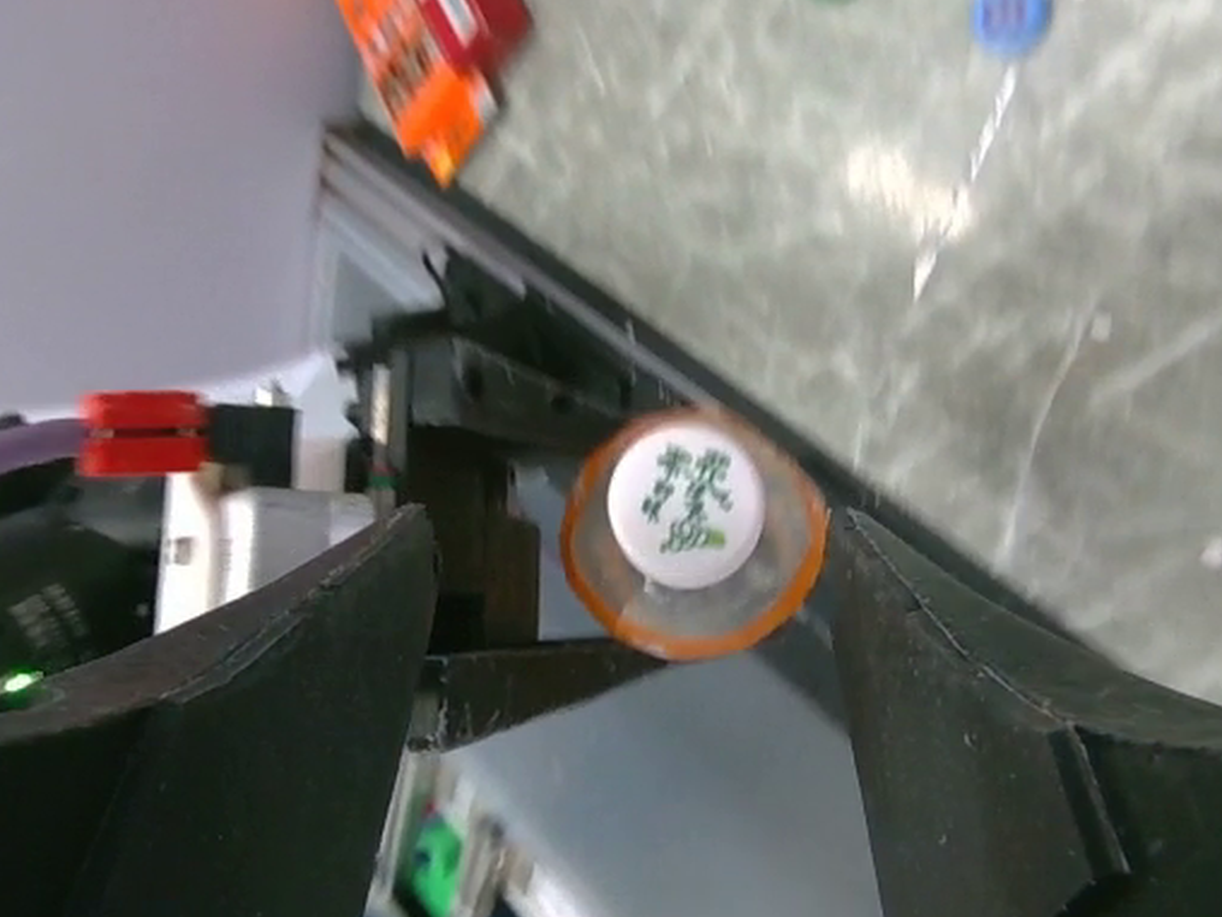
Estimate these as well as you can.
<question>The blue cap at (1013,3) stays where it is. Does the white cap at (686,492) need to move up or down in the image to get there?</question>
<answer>Up.</answer>
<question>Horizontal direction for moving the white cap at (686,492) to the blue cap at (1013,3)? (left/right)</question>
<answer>Right.</answer>
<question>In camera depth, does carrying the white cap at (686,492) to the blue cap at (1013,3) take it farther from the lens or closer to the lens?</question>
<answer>Farther.</answer>
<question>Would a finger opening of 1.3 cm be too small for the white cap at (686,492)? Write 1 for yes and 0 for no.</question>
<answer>1</answer>
